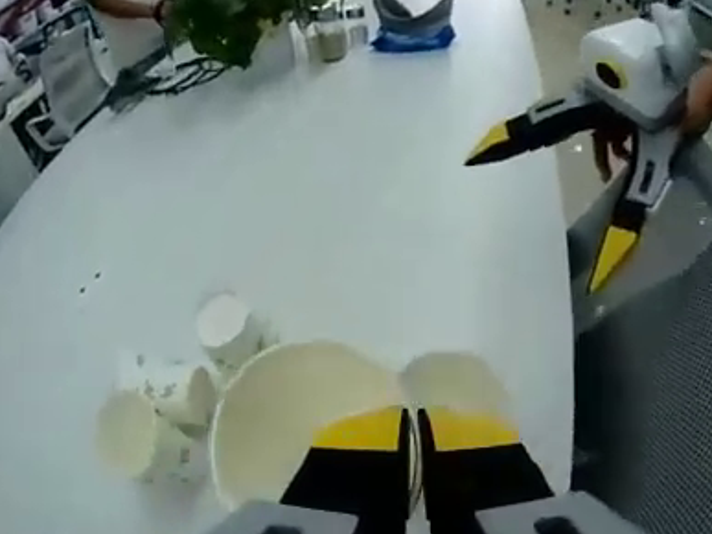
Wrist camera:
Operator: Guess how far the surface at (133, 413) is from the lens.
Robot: Roughly 26.0 cm
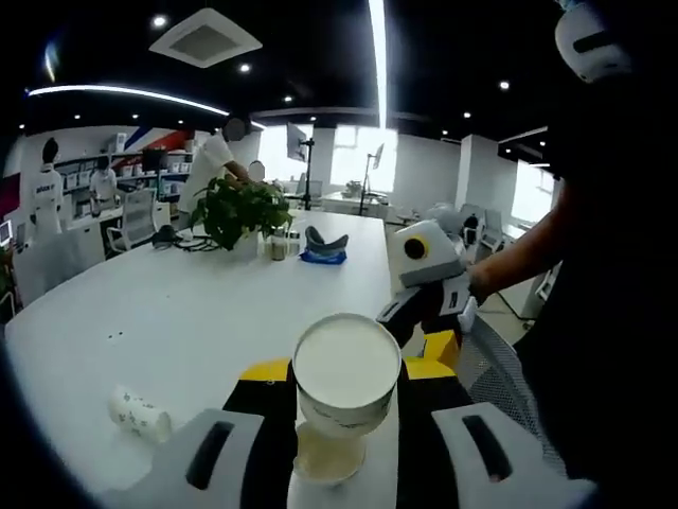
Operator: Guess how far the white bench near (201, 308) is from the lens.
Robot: Roughly 48.4 cm
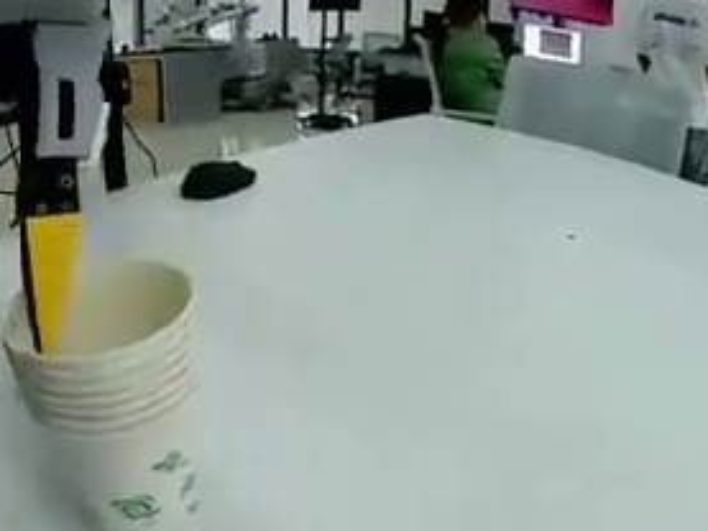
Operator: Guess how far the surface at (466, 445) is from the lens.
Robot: Roughly 28.4 cm
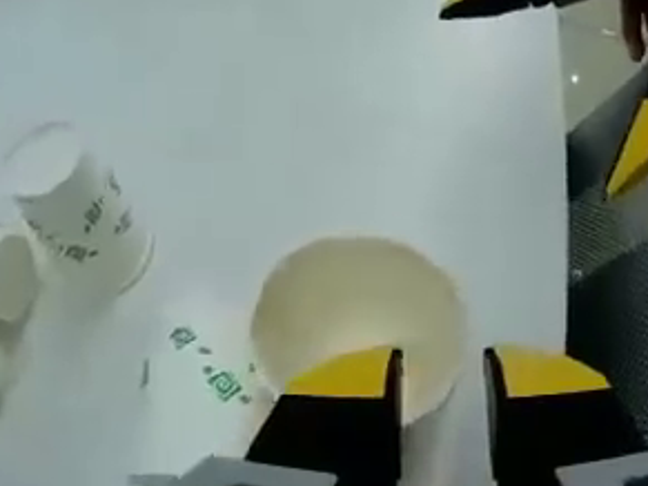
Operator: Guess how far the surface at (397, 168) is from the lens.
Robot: Roughly 31.5 cm
